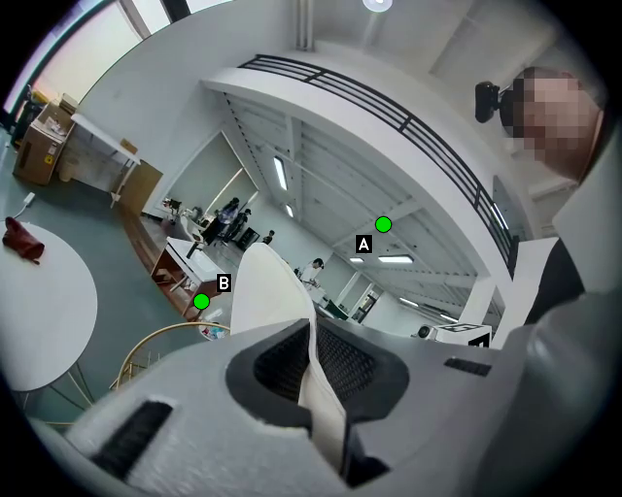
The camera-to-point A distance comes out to 2.3 m.
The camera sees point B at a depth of 1.2 m.
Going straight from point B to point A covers 2.7 m.
